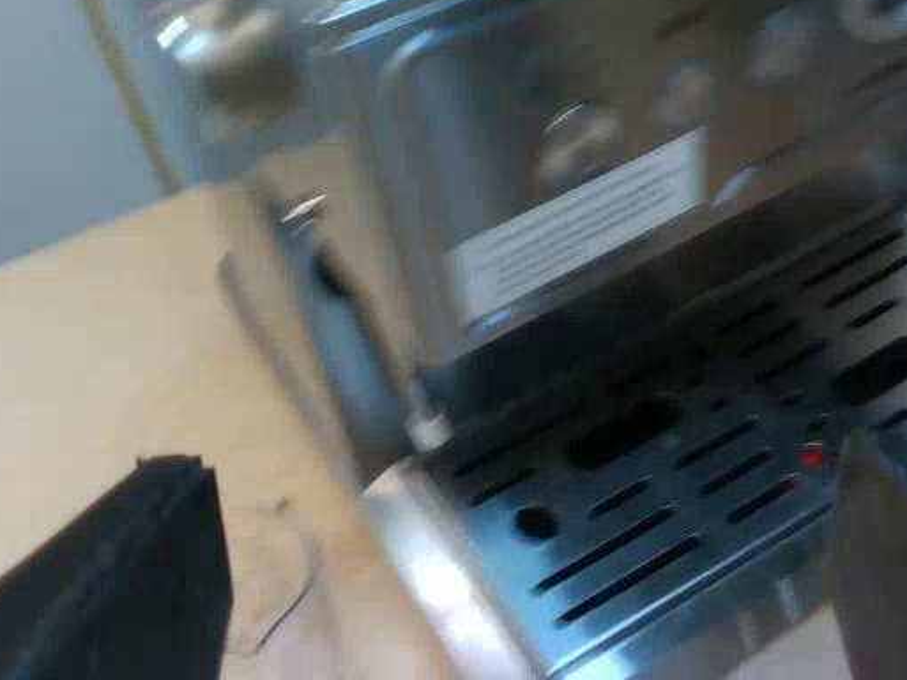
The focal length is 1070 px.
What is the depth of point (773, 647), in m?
0.44
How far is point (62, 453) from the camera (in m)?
0.55
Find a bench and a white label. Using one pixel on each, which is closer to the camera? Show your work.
Bench: at (59, 347), depth ≈ 60.4 cm
White label: at (582, 230), depth ≈ 25.9 cm
Compare the depths: 25.9 < 60.4
Closer to the camera: white label
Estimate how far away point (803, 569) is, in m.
0.41
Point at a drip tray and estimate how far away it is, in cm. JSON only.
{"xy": [697, 486], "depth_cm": 42.8}
